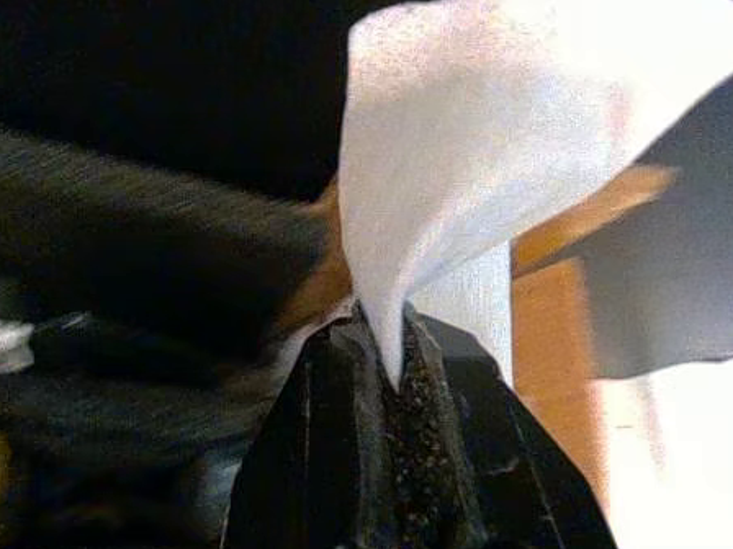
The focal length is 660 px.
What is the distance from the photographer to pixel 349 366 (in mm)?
74

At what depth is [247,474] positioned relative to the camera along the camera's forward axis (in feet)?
0.208

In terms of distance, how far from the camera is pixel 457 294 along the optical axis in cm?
9.5

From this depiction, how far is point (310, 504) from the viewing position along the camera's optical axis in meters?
0.060

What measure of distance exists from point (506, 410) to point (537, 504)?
0.42 inches

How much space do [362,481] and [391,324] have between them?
2.2 centimetres

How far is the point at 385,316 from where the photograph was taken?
0.260 ft

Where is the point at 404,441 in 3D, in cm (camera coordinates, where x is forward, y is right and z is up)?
(6.9, 0.4, -1.7)

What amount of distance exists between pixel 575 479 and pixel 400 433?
0.018 metres

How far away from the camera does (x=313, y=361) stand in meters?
0.075

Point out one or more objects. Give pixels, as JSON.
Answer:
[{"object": "white tissue", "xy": [506, 103]}]

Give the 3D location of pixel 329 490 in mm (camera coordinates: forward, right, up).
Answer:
(61, -3, -20)

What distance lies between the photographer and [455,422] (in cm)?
6.7

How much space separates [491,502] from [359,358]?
0.074 ft

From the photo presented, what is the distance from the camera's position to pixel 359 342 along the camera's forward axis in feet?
0.255
